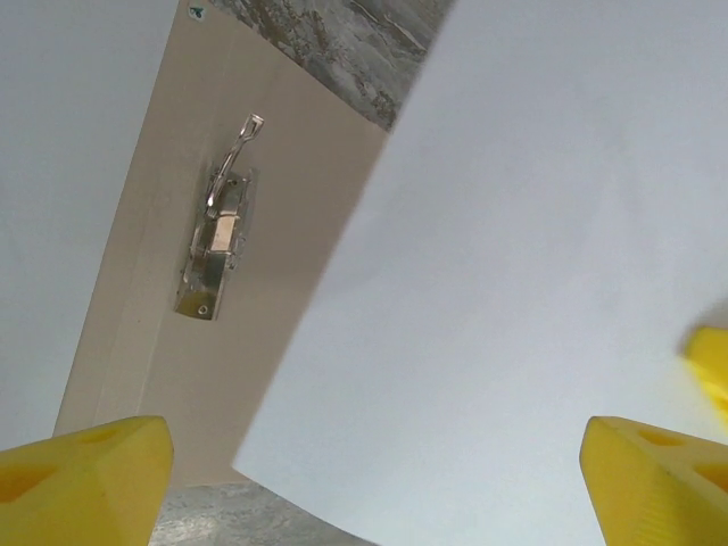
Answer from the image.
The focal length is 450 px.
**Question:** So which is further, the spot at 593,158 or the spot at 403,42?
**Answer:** spot at 403,42

